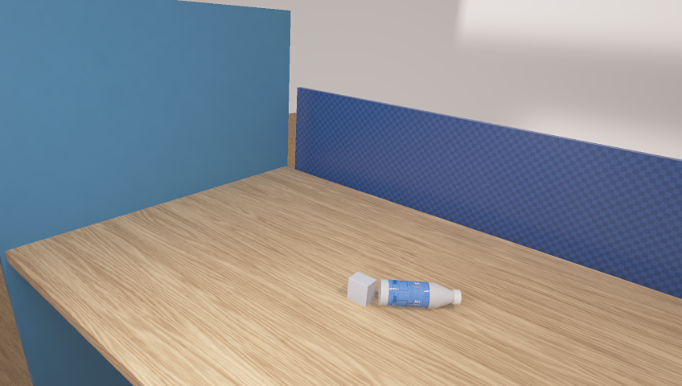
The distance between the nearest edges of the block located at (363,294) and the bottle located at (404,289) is 0.9 centimeters.
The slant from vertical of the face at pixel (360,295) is 0 deg.
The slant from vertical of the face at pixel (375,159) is 0 deg.
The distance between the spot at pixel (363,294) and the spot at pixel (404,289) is 8.2 centimeters.
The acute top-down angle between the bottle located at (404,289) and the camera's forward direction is 89 deg.
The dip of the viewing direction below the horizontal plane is 22 deg.
